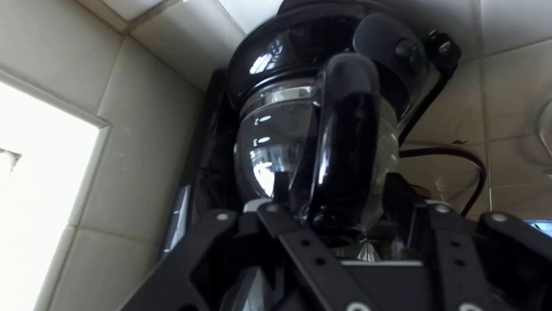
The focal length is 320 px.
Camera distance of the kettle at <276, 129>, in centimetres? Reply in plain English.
The kettle at <276, 129> has a depth from the camera of 19.2 centimetres.
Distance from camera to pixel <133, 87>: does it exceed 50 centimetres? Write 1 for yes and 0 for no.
0
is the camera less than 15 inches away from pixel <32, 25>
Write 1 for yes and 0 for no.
1
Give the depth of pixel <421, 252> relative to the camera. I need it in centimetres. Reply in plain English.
In camera coordinates, pixel <421, 252> has a depth of 11.1 centimetres.
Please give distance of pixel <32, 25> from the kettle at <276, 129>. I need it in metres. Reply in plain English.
Straight-line distance, pixel <32, 25> to the kettle at <276, 129>: 0.171 metres.
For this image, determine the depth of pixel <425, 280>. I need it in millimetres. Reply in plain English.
Seen from the camera, pixel <425, 280> lies at a depth of 89 millimetres.
